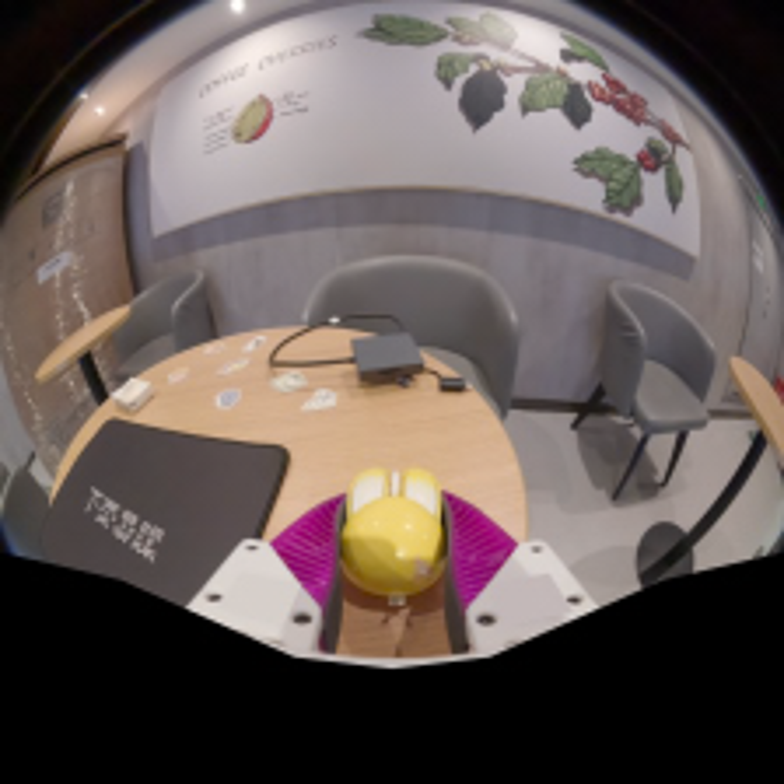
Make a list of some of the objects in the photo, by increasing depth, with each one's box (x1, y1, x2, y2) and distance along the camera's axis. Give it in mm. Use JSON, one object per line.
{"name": "sticker", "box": [301, 388, 336, 410], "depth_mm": 314}
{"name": "sticker", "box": [214, 388, 242, 410], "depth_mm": 315}
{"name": "black hub with cable", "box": [270, 315, 466, 392], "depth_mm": 323}
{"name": "sticker", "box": [270, 371, 308, 392], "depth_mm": 347}
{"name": "gray chair", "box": [304, 256, 518, 416], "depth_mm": 1028}
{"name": "gray chair", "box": [112, 270, 217, 382], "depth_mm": 1431}

